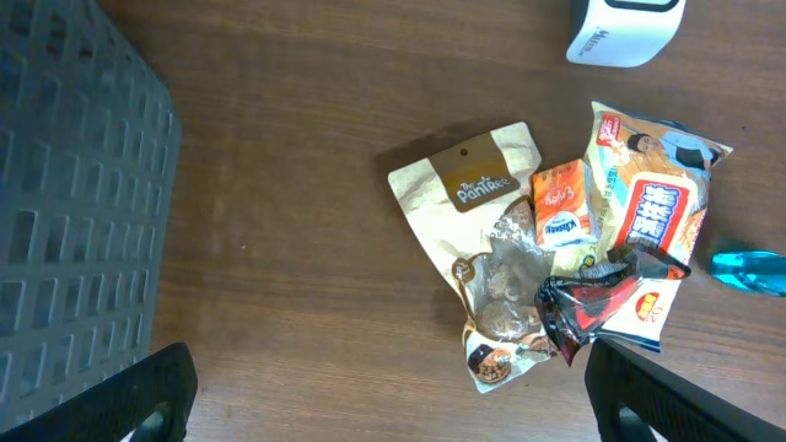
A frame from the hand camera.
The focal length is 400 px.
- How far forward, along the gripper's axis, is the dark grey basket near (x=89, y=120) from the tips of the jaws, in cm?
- 18.3cm.
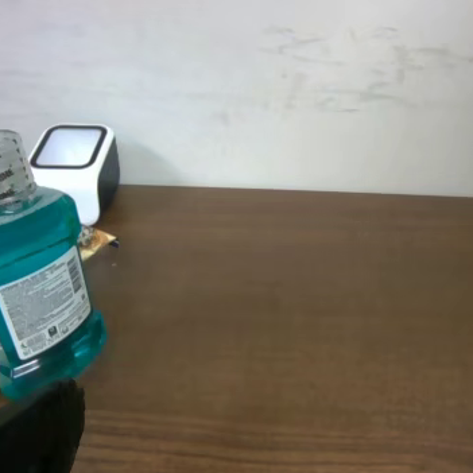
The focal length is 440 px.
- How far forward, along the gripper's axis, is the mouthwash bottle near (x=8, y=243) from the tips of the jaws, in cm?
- 15.1cm.
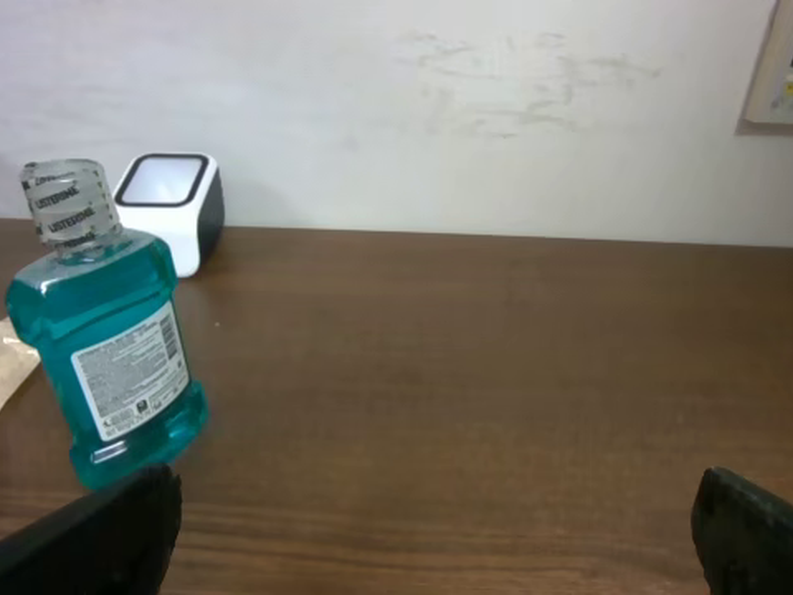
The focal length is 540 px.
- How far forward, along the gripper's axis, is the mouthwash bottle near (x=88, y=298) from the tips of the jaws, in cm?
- 15.1cm.
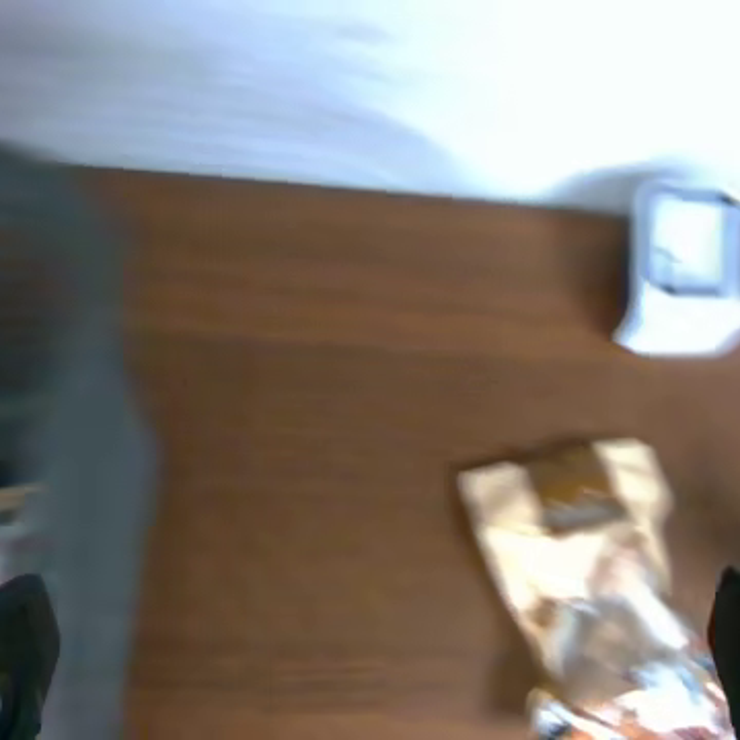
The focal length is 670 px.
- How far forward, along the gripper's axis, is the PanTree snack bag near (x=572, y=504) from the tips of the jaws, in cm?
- 34.1cm.
